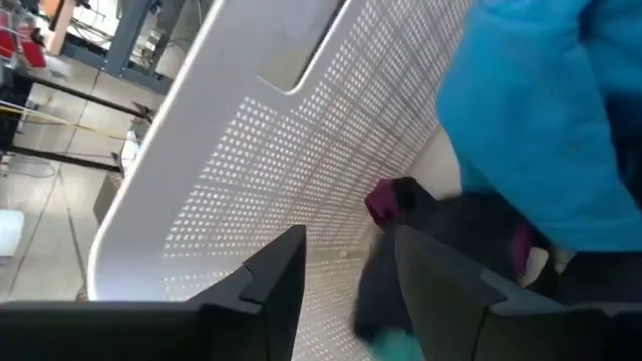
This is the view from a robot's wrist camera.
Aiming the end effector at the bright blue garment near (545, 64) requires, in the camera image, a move up.
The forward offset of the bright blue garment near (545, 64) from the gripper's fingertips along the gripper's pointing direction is 3.3 cm.
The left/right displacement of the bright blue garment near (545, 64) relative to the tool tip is 7.3 cm to the right.
